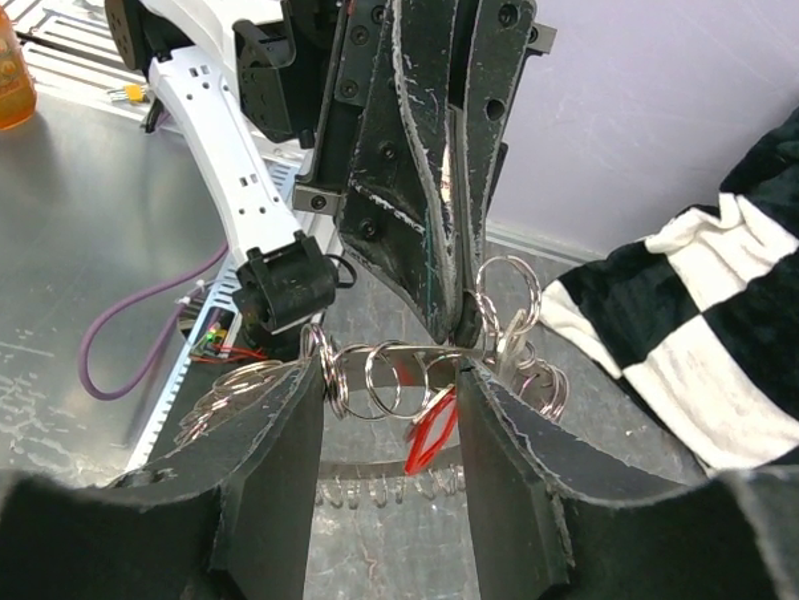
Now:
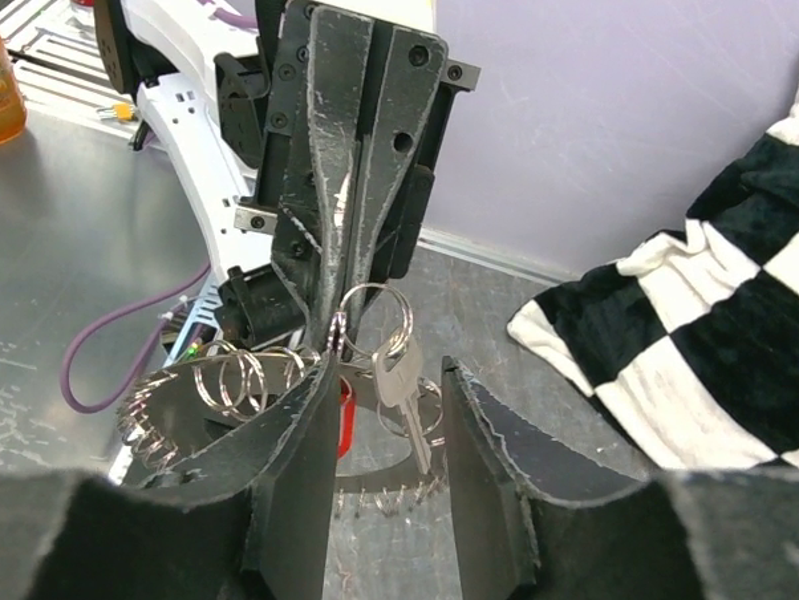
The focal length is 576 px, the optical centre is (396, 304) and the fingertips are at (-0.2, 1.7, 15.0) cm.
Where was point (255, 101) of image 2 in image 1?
[281, 70]
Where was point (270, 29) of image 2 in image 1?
out of view
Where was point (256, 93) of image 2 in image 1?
[281, 62]
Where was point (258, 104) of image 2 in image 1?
[284, 73]
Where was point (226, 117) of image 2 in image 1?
[247, 89]
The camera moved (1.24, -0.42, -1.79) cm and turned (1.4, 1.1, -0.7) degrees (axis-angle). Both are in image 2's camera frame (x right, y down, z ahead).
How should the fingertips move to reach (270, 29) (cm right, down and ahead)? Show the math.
In image 1: out of view, so can't triangulate
Estimated depth ≈ 31.2 cm
Right of the camera = (x - centre x) × depth / focal length = (270 - 396) × 31.2 / 576 = -6.8 cm
Down from the camera = (y - centre y) × depth / focal length = (29 - 304) × 31.2 / 576 = -14.9 cm
Offset = (right, down, depth) - fingertips = (-6.8, -14.9, 31.2) - (-0.2, 1.7, 15.0) = (-6.6, -16.6, 16.2) cm
Between the fingers? no
